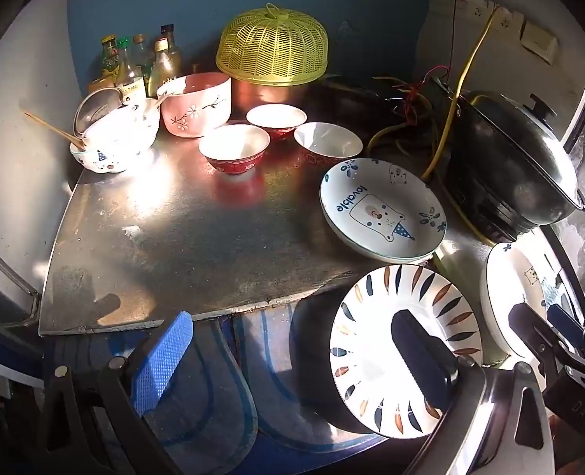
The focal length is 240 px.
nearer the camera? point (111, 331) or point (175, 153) Point (111, 331), by the look of it.
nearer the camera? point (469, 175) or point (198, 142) Point (469, 175), by the look of it.
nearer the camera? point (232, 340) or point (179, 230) Point (232, 340), by the look of it.
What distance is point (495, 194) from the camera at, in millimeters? About 255 millimeters from the camera.
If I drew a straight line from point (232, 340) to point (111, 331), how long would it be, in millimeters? Best guess: 153 millimeters.
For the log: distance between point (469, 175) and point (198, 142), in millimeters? ~489 millimeters
